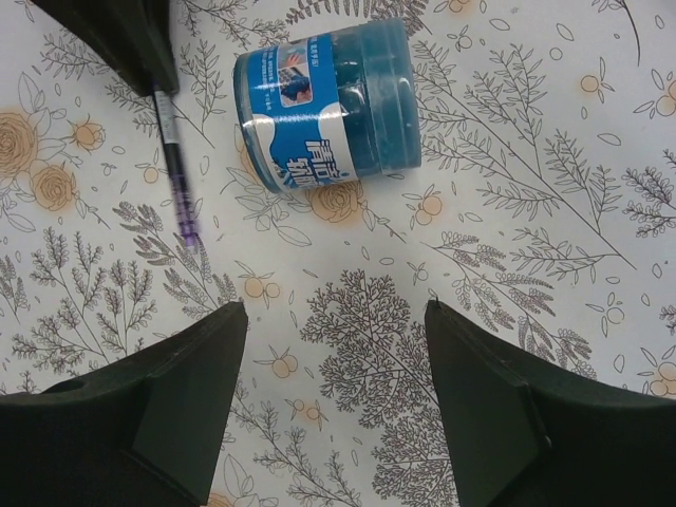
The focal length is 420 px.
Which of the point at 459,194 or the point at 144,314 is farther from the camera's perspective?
the point at 144,314

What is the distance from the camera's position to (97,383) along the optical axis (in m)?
0.075

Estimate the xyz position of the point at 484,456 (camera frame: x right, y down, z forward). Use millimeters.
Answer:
(32, 44, 91)

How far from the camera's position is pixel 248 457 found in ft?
0.775

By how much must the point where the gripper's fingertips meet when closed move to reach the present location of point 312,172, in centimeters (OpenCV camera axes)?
(-1.0, -5.6, 3.0)

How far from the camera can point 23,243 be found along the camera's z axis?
25.3 centimetres

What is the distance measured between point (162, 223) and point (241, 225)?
48 millimetres

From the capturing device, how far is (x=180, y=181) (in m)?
0.233

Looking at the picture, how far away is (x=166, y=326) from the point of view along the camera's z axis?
241 millimetres

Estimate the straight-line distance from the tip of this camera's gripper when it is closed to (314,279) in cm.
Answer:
8.0

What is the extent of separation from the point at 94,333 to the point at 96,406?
0.721ft

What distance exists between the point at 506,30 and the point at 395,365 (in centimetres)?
18.3

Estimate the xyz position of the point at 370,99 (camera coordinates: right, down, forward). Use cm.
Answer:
(1.2, -6.0, 15.8)

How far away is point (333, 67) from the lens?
159 millimetres

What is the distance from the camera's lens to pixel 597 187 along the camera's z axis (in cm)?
20.6

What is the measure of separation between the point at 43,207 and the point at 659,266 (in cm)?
34.3

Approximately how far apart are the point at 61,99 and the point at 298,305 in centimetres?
18.9

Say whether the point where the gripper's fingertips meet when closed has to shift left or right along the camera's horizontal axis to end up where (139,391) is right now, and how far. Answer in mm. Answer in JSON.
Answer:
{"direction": "left", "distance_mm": 34}

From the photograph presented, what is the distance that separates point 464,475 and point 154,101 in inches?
9.09

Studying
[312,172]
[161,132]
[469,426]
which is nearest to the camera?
[469,426]

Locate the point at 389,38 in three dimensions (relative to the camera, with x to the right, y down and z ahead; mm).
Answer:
(20, -84, 158)

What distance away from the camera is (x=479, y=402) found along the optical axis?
9.4cm

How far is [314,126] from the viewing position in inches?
6.41

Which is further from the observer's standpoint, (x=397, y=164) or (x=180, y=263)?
(x=180, y=263)

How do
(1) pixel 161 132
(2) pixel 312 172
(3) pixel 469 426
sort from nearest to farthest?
1. (3) pixel 469 426
2. (2) pixel 312 172
3. (1) pixel 161 132

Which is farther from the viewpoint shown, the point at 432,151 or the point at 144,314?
the point at 144,314

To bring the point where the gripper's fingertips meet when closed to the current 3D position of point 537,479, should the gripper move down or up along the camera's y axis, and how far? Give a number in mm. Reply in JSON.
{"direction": "down", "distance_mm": 17}
